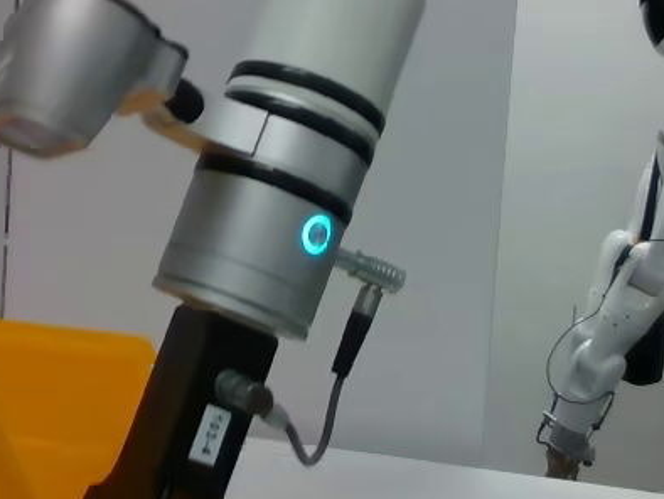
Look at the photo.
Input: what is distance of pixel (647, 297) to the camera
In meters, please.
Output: It's 1.862 meters away.
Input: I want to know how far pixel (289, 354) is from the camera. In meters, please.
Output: Roughly 0.826 meters from the viewpoint.
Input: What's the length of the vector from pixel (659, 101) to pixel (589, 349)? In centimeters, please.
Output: roughly 88.2 centimeters
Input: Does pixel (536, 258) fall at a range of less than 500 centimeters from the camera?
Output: yes
